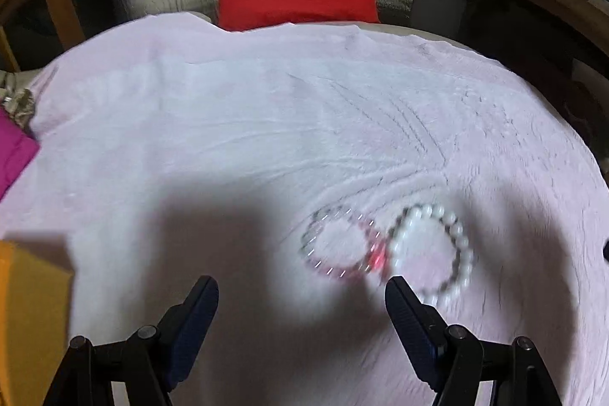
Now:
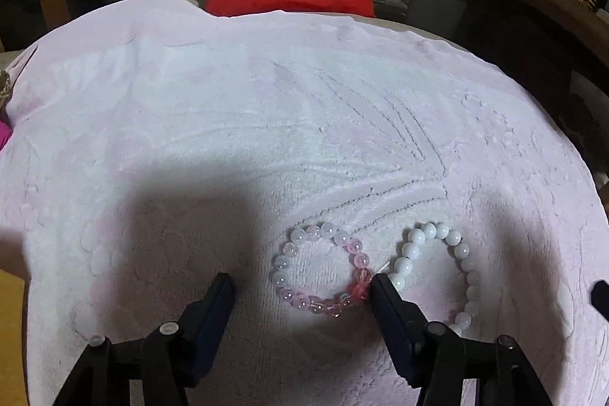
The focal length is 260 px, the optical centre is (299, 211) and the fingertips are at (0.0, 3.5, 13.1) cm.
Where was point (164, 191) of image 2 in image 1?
[204, 190]
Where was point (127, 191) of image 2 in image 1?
[171, 192]
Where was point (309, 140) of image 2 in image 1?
[326, 141]
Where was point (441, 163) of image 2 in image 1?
[442, 154]
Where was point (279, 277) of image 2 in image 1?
[308, 251]
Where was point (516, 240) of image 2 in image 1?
[516, 220]
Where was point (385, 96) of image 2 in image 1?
[390, 98]
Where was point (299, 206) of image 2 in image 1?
[321, 195]
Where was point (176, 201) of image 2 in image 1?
[216, 197]
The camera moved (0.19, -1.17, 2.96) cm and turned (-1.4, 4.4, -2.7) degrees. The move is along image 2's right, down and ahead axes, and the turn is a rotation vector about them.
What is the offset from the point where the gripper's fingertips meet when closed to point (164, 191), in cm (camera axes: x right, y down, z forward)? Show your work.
Same point in image 1: (204, 190)
Lens distortion: too large to triangulate
Estimated depth: about 14.7 cm
Right of the camera: about -8.4 cm
Down from the camera: about -1.2 cm
From the fingertips = (right, down, depth) - fingertips = (-8.4, -1.2, 14.7) - (0.0, 3.5, 13.1) = (-8.4, -4.7, 1.6) cm
Between the fingers? no
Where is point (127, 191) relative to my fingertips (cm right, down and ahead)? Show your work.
Same point in image 1: (171, 192)
Lens distortion: too large to triangulate
Estimated depth: about 14.7 cm
Right of the camera: about -11.5 cm
Down from the camera: about -1.4 cm
From the fingertips = (right, down, depth) - fingertips = (-11.5, -1.4, 14.7) - (0.0, 3.5, 13.1) = (-11.5, -4.9, 1.6) cm
Between the fingers? no
